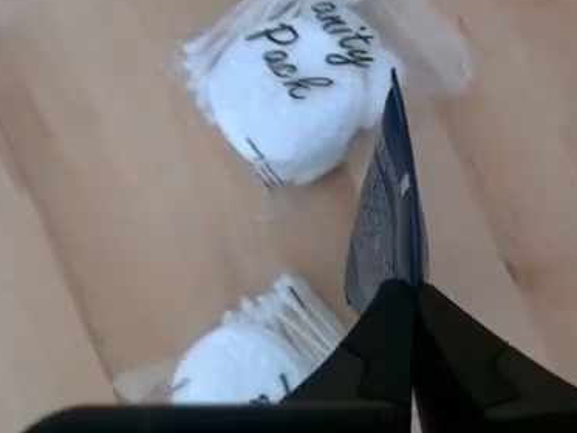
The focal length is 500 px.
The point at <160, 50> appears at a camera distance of 23.8 cm.
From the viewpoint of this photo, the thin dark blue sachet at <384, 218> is 11.5 cm away.
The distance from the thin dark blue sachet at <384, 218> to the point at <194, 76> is 13.3 cm.
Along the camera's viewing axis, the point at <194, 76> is 21.8 cm out.
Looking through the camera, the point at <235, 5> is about 23.3 cm away.
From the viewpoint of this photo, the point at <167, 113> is 23.7 cm away.
